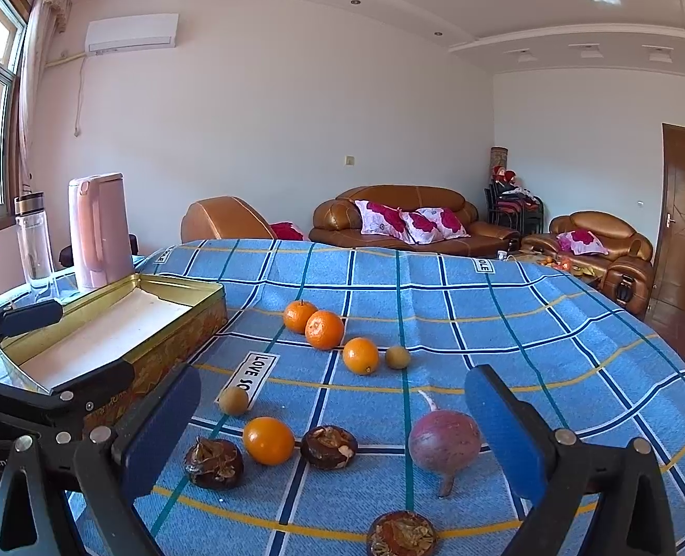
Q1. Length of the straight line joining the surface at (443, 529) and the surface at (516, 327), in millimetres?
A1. 314 mm

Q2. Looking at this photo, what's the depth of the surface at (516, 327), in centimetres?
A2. 39.2 cm

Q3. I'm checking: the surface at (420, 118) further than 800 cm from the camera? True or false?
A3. false

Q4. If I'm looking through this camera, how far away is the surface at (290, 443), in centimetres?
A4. 20.3 cm

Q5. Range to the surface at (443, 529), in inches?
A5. 5.8 in

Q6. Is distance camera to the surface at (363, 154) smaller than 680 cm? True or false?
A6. true

